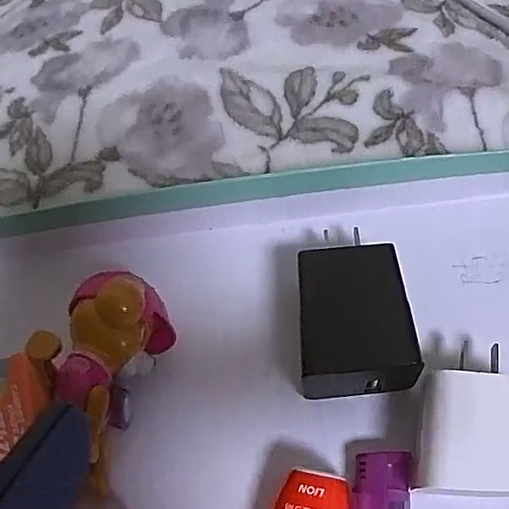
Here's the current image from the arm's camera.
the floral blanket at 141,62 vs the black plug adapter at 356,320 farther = floral blanket
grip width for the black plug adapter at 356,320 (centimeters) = 3.9
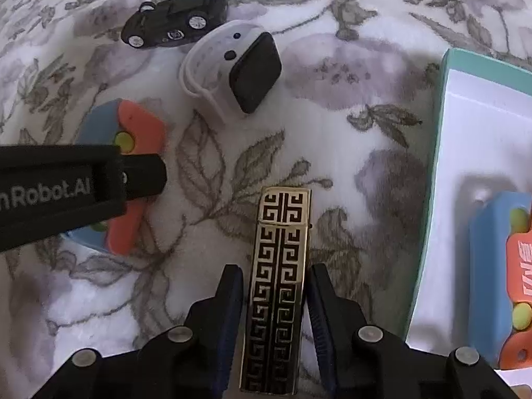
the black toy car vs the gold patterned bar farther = black toy car
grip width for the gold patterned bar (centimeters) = 1.9
